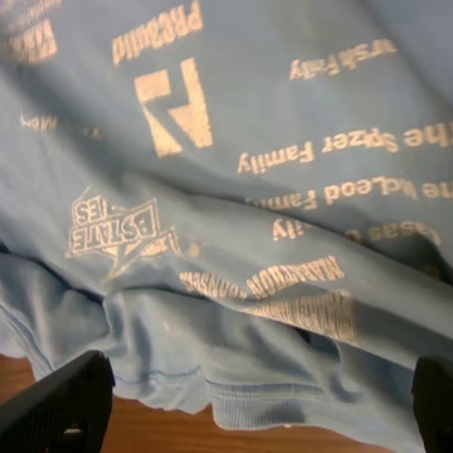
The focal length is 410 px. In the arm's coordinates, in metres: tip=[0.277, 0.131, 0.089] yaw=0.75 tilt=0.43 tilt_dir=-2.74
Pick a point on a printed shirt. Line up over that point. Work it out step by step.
Printed shirt: pixel (341, 164)
Where the gripper would land: (348, 251)
Error right in the picture ≈ -0.007 m
Error up in the picture ≈ 0.037 m
Picture right, in the arm's axes = (cos(yaw), sin(yaw)) = (cos(0.75), sin(0.75)) = (0.732, 0.682)
Picture up, in the arm's axes = (-sin(yaw), cos(yaw)) = (-0.682, 0.732)
Move = error right × picture right + error up × picture up = -0.007 × (0.732, 0.682) + 0.037 × (-0.682, 0.732) = (-0.030, 0.022) m
New position = tip + move = (0.277, 0.131) + (-0.030, 0.022) = (0.247, 0.153) m
Distance to move = √((-0.030)² + 0.022²) = 0.037 m
Lined up before moving (within 0.02 m)? 0.037 ≥ 0.02, so no
